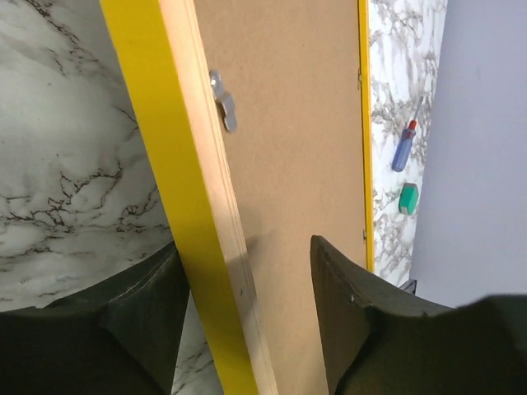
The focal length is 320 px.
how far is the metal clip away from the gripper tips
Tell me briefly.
Distance from the fingertips to the metal clip: 7.9 centimeters.

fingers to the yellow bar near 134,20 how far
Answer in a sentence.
The yellow bar near 134,20 sits 9.6 centimeters from the gripper's fingertips.

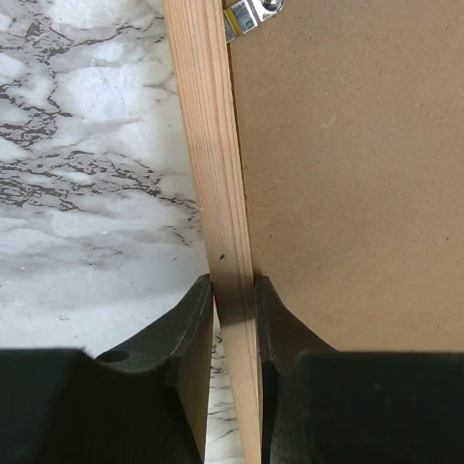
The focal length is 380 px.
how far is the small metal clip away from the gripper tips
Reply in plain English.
Distance from the fingertips to the small metal clip: 9.2 centimeters.

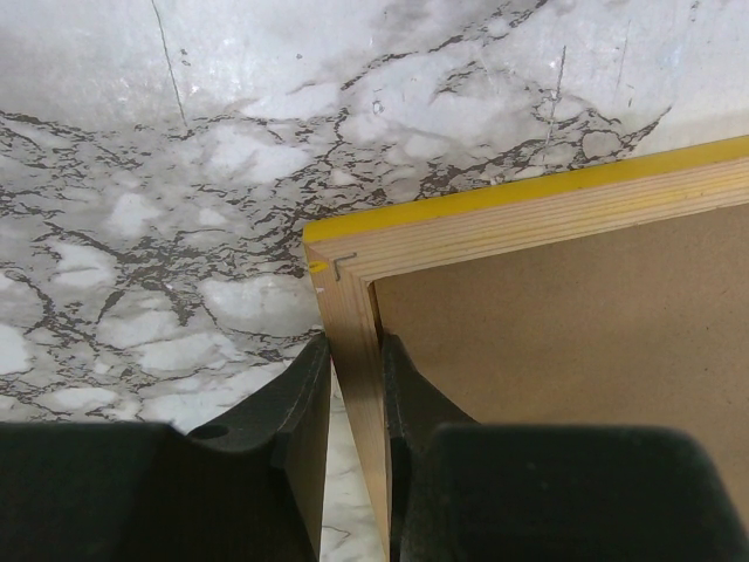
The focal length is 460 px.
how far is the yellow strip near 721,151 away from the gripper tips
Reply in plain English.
Distance from the fingertips to the yellow strip near 721,151: 12.7 centimeters.

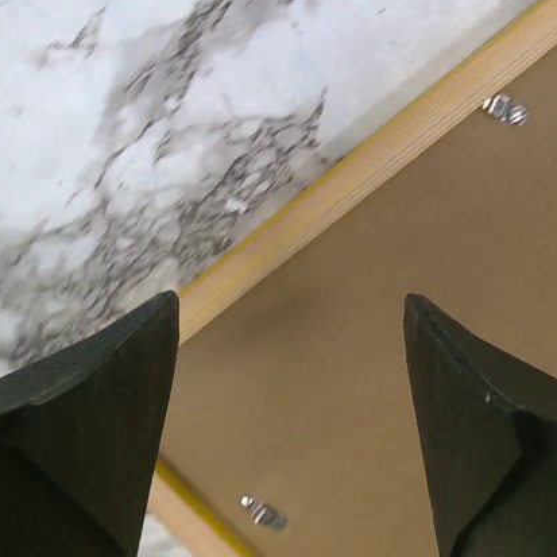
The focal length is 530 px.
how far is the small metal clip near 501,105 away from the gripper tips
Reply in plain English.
Distance from the fingertips to the small metal clip near 501,105: 11.8 centimeters.

